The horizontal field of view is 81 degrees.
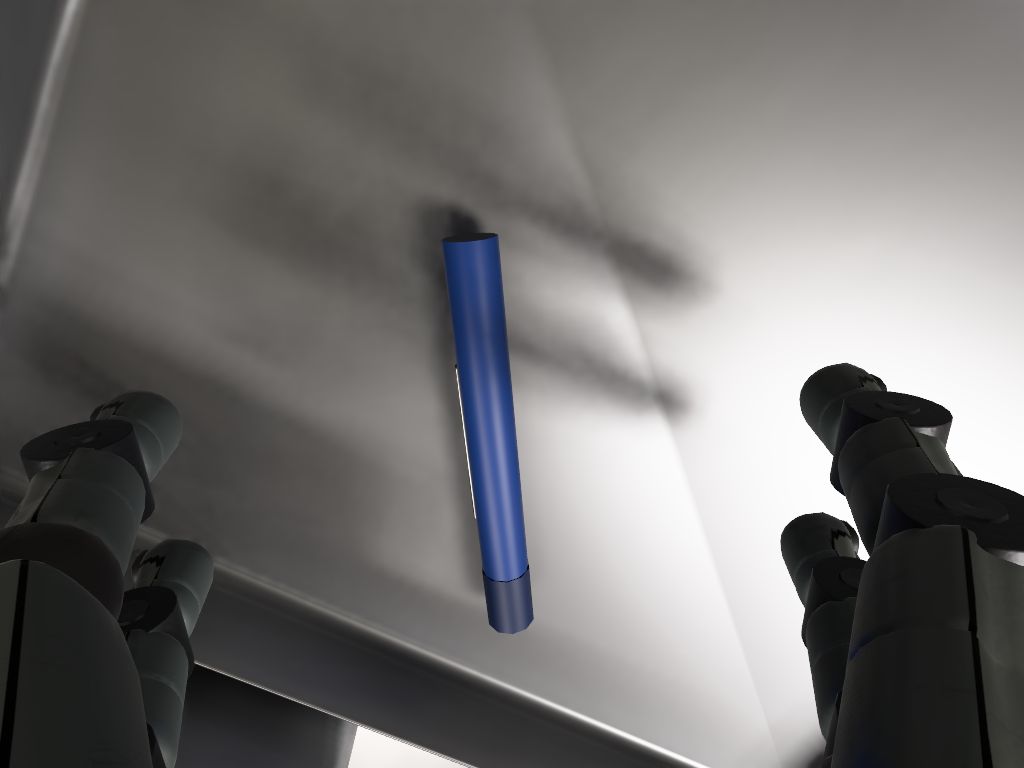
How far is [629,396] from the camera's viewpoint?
173 mm

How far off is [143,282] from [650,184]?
134mm

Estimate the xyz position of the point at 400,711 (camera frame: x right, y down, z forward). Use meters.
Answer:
(-0.035, 0.102, 0.187)

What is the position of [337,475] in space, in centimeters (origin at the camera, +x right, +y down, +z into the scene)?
(-5.3, 2.8, 18.1)

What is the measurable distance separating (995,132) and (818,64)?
49 millimetres

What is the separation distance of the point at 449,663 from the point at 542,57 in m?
0.190

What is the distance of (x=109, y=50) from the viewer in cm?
13.7

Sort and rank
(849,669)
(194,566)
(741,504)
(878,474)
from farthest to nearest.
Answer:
(741,504) → (194,566) → (878,474) → (849,669)

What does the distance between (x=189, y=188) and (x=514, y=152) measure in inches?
3.20

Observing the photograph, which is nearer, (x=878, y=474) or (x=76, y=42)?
(x=878, y=474)

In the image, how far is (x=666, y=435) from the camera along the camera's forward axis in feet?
0.584

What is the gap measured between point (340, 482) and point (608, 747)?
0.141m

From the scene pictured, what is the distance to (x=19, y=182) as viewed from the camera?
5.77 inches

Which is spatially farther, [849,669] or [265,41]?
[265,41]

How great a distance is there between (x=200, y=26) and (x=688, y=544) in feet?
0.634

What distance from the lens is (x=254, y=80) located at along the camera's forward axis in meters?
0.140

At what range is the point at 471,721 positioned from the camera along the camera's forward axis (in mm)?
198

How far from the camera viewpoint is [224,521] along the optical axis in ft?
0.612

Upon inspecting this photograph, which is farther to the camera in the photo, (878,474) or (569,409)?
(569,409)

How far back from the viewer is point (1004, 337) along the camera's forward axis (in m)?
0.168

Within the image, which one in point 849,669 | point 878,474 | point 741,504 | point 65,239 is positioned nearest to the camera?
point 849,669

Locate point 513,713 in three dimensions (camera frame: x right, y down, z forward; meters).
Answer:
(0.001, 0.116, 0.210)

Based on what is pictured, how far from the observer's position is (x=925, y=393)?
174 mm
